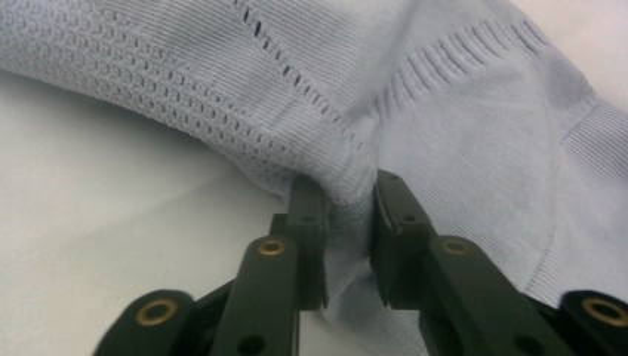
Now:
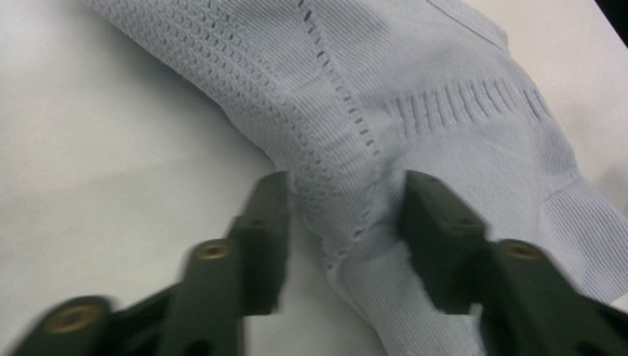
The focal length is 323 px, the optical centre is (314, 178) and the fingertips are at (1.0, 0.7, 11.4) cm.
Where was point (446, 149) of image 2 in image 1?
[275, 91]
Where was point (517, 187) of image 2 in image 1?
[393, 135]
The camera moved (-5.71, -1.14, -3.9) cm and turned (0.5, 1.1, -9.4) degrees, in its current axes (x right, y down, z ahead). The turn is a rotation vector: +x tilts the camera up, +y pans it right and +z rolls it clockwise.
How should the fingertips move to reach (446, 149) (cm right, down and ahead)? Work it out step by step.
In image 1: (275, 91)
Lens distortion: small
With the camera's turn undone = (275, 91) rotated by (-0.5, -1.1, 9.4) degrees = (283, 88)
Shift in x = 283 - 446 = -163 px
Pixels from centre = 283 - 314 = -31 px
Depth = (focal length * move right - pixels from centre * move ahead) / shift = (323 * (-5.71) - (-31) * (-3.9)) / (-163) = (-1844.33 - 120.9) / (-163) = -1965.23 / (-163) = 12.1 cm
Right of the camera = (x - centre x) * depth / focal length = (446 - 314) * 12.1 / 323 = 4.9 cm
Down from the camera = (y - centre y) * depth / focal length = (149 - 178) * 12.1 / 323 = -1.1 cm
From the fingertips = (right, down, depth) - fingertips = (4.9, -1.1, 12.1) - (1.0, 0.7, 11.4) = (3.9, -1.8, 0.7) cm
Would closing now pinch that exact spot? maybe
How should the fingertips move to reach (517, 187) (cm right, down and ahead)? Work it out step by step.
In image 1: (393, 135)
Lens distortion: small
With the camera's turn undone = (393, 135) rotated by (-0.5, -1.1, 9.4) degrees = (392, 151)
Shift in x = 392 - 517 = -125 px
Pixels from centre = 392 - 314 = 78 px
Depth = (focal length * move right - pixels from centre * move ahead) / shift = (323 * (-5.71) - 78 * (-3.9)) / (-125) = (-1844.33 - (-304.2)) / (-125) = -1540.13 / (-125) = 12.3 cm
Right of the camera = (x - centre x) * depth / focal length = (517 - 314) * 12.3 / 323 = 7.7 cm
Down from the camera = (y - centre y) * depth / focal length = (187 - 178) * 12.3 / 323 = 0.3 cm
From the fingertips = (right, down, depth) - fingertips = (7.7, 0.3, 12.3) - (1.0, 0.7, 11.4) = (6.7, -0.4, 0.9) cm
Would closing now pinch that exact spot? no
